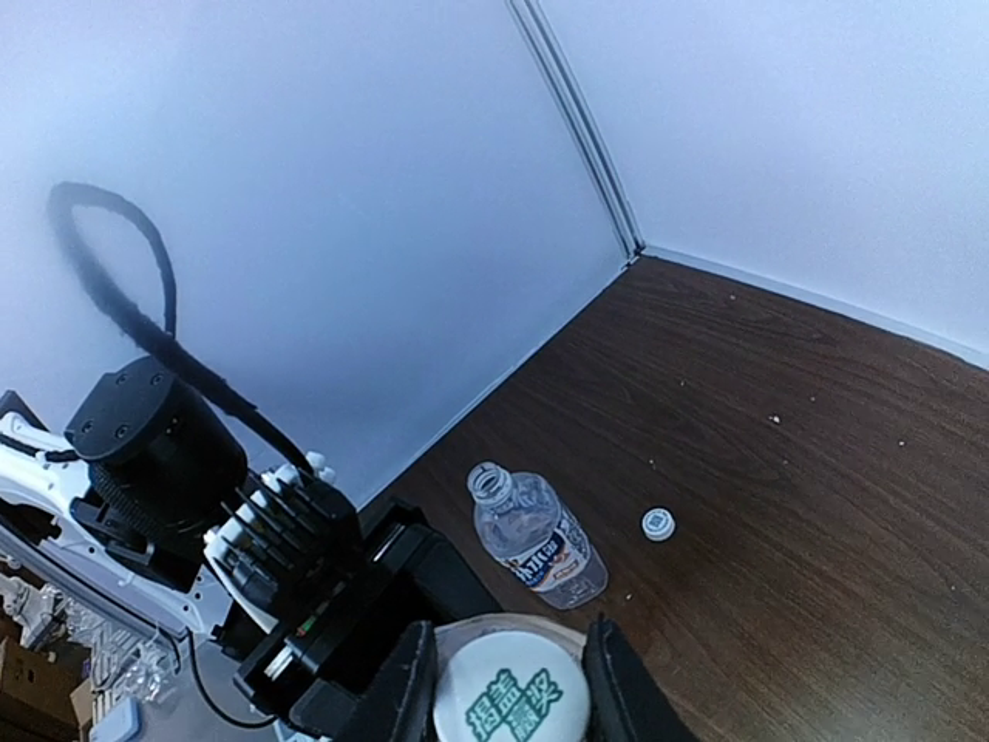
Q: Suppose someone insists the white cap @ 513,684 is not closer to the camera than the bottle @ 527,529. Are they wrong or right?
[A] wrong [B] right
A: [A] wrong
Q: Were both items moved onto the same ray from the camera without changing their distances, which would be the occluded one, the white cap @ 513,684 or the bottle @ 527,529?
[A] the white cap [B] the bottle
A: [B] the bottle
